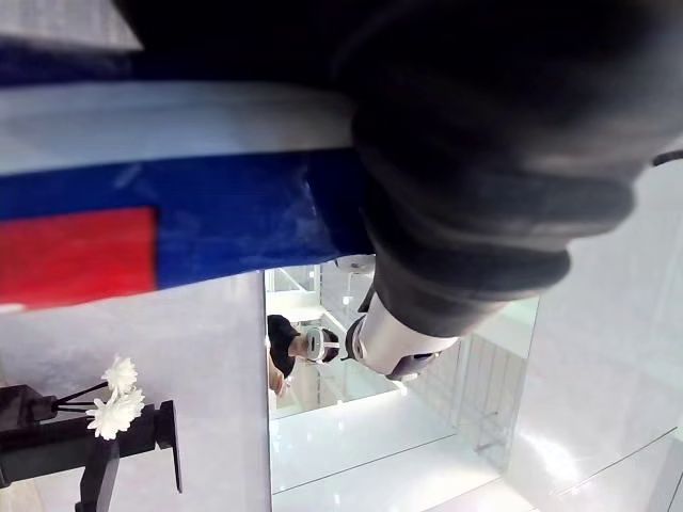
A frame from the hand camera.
Q1. Can you tell how far the spot at (153, 260) is from the camera in inches? Return JSON.
A1. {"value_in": 2.5}

Q2. I need to know: is the spot at (260, 148) nearer the camera than the spot at (652, 113) is? Return JSON.
A2. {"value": false}

Q3. Is it the spot at (369, 258) or the spot at (35, 85) that's closer to the camera? Return JSON.
A3. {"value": "spot at (35, 85)"}

Q4. How distant is the spot at (260, 148) from the spot at (35, 85) in inches? Return JSON.
A4. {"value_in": 1.3}

Q5. How long would a straight line from the spot at (227, 180) to the spot at (525, 289) be in inches? Return JSON.
A5. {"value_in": 2.6}

Q6. how far away is the spot at (525, 289) from the camera in this shot
Use inches. Return JSON.
A6. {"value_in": 2.7}

Q7. How far from the spot at (153, 260) is the spot at (652, 113) in inches? Return JSON.
A7. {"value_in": 3.3}

